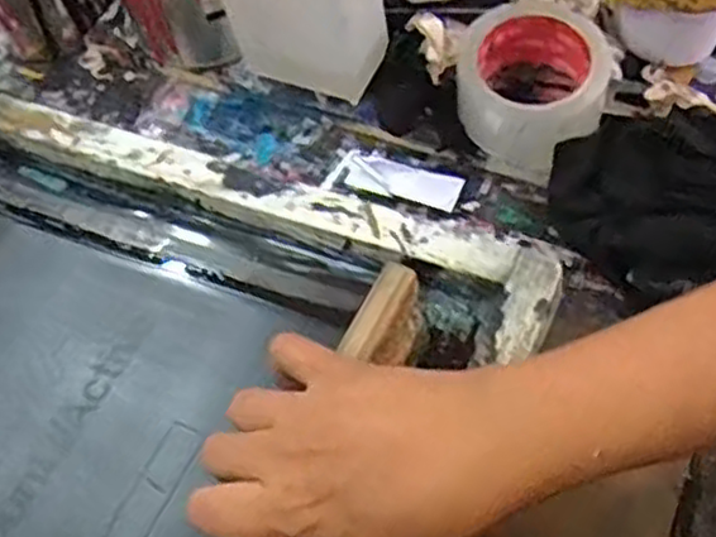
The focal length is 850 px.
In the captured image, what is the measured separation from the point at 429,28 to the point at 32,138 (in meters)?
0.286

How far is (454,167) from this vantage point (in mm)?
602

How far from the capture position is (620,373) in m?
0.321

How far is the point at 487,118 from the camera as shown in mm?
574

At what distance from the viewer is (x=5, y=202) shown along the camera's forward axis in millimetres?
626

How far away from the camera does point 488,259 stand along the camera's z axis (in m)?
0.504

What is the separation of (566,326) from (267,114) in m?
0.280

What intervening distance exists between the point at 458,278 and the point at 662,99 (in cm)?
19.7

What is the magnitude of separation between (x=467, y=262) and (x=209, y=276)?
172mm

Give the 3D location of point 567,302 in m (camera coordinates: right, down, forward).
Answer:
(0.135, 0.022, 0.531)

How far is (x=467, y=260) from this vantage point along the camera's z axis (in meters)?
0.506

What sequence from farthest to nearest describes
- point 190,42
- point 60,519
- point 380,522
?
point 190,42, point 60,519, point 380,522

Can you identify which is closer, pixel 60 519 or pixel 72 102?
pixel 60 519

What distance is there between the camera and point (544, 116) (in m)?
0.558

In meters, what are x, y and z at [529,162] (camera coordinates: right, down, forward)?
(0.119, -0.072, 0.576)

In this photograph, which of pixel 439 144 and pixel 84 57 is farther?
pixel 84 57

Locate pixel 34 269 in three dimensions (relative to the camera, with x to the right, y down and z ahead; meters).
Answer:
(-0.210, 0.002, 0.590)

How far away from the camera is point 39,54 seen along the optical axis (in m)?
0.711

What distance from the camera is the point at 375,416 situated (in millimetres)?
348

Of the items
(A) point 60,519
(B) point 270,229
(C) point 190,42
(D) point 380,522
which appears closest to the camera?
(D) point 380,522

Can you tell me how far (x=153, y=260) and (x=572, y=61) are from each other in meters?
0.320

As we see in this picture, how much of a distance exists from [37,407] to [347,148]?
267 mm

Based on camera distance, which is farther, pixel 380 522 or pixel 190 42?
pixel 190 42
